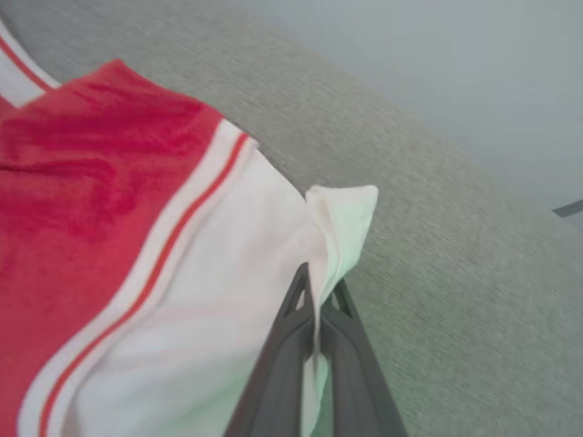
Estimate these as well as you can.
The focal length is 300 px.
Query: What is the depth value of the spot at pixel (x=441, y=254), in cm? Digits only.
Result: 14.5
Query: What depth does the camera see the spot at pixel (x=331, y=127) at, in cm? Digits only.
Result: 17.0
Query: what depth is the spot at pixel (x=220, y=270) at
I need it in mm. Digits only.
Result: 125
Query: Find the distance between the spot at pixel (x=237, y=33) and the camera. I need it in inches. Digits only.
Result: 7.6
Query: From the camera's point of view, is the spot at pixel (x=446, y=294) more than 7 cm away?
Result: yes
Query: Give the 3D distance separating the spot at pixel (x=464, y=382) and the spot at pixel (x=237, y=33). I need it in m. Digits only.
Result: 0.227
